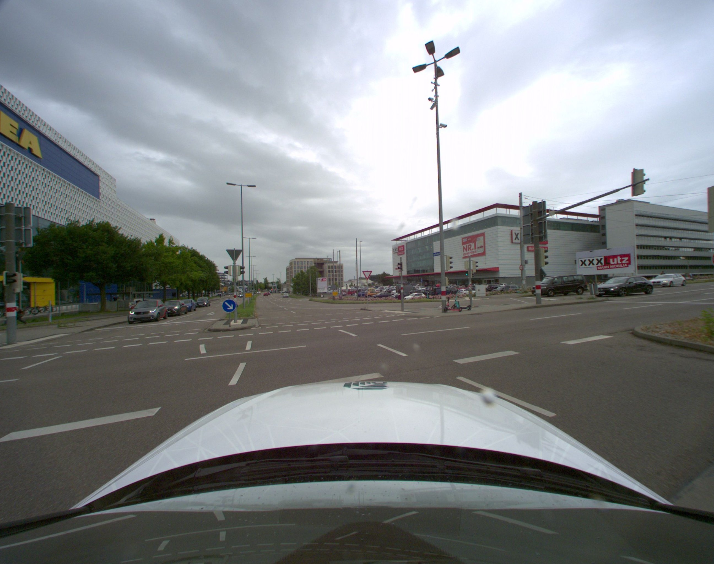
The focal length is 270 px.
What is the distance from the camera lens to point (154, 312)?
18.6 meters

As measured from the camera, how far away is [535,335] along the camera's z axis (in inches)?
283

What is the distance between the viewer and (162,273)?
190 ft

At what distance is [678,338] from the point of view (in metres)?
5.41

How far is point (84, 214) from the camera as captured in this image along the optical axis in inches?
2251

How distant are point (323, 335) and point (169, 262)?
55.7 metres

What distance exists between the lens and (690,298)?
14567 mm

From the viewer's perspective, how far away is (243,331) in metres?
11.5

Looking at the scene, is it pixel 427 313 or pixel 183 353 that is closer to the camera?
pixel 183 353

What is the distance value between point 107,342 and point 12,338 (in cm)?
979

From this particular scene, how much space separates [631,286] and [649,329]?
62.5ft

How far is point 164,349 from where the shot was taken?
8.37 metres

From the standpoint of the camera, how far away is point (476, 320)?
1094 cm

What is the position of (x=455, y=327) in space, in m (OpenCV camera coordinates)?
(3.29, 1.64, 9.42)

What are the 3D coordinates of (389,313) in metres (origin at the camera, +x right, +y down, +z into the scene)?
(1.66, 1.97, 16.10)

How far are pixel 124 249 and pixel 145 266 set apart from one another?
2.88 m

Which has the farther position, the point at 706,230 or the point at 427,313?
the point at 427,313

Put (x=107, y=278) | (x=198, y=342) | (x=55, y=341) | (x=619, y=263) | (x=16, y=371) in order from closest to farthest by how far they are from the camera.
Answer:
1. (x=16, y=371)
2. (x=198, y=342)
3. (x=55, y=341)
4. (x=107, y=278)
5. (x=619, y=263)

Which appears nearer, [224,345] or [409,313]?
[224,345]

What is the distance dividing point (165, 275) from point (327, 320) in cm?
5501

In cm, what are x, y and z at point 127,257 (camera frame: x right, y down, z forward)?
(-2682, -262, 3057)

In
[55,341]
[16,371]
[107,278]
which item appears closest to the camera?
[16,371]

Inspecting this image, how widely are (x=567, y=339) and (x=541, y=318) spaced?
172 inches
